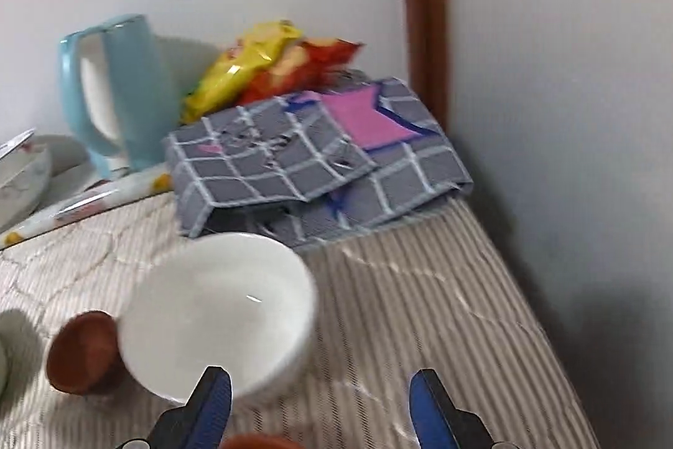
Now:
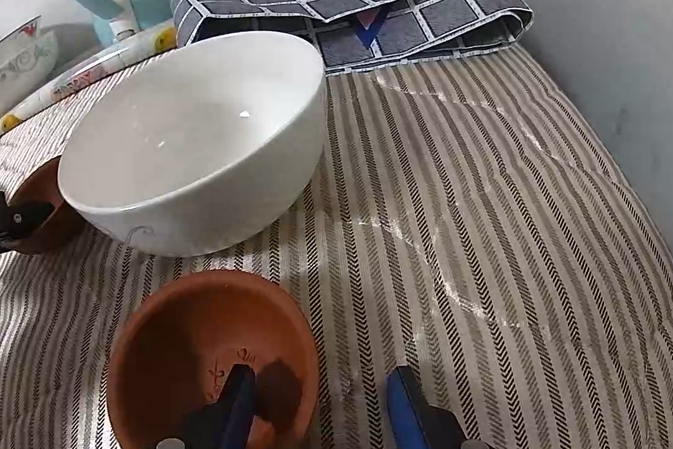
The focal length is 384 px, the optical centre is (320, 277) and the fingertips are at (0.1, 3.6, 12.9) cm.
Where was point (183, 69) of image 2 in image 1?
[199, 261]
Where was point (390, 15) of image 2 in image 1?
[354, 184]
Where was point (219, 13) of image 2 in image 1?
[221, 200]
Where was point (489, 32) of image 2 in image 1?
[434, 202]
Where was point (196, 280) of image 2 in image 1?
[235, 442]
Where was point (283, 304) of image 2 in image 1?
out of view
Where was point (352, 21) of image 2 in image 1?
[323, 194]
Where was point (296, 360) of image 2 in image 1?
out of view
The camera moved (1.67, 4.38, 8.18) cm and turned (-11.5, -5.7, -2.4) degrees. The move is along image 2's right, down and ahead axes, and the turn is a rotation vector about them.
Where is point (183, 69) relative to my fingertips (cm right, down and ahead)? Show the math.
Same point in image 1: (199, 261)
Lens distortion: too large to triangulate
Depth ≈ 17.2 cm
Right of the camera ≈ -7.3 cm
Down from the camera ≈ -11.0 cm
Offset = (right, down, depth) - fingertips = (-7.3, -11.0, 17.2) - (0.1, 3.6, 12.9) = (-7.4, -14.6, 4.3) cm
Is that point where the fingertips would close? no
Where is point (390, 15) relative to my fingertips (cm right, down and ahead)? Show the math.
Same point in image 1: (354, 184)
Lens distortion: too large to triangulate
Depth ≈ 22.7 cm
Right of the camera ≈ 5.1 cm
Down from the camera ≈ -18.9 cm
Offset = (right, down, depth) - fingertips = (5.1, -18.9, 22.7) - (0.1, 3.6, 12.9) = (5.0, -22.5, 9.8) cm
Is that point where the fingertips would close? no
